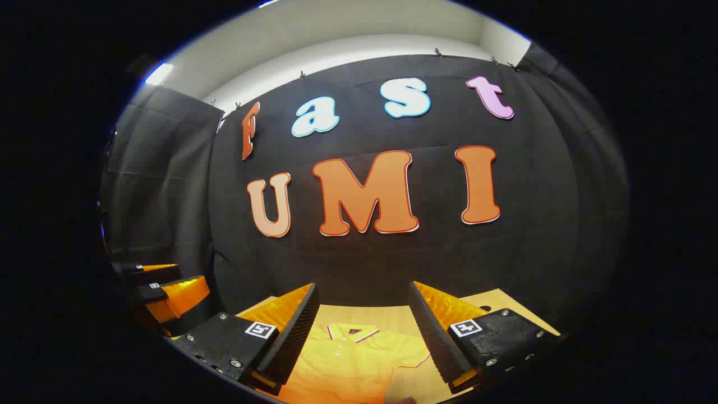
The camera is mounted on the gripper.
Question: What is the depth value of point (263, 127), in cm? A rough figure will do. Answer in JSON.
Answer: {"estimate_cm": 70}

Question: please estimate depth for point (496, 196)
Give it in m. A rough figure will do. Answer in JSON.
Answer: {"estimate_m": 0.50}

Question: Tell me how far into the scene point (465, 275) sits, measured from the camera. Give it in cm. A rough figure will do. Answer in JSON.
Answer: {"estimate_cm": 56}

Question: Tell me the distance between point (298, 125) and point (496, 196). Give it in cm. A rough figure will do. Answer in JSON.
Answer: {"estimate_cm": 85}

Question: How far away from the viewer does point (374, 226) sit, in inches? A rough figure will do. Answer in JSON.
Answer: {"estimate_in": 24}

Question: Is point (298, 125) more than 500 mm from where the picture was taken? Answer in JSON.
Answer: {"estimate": true}

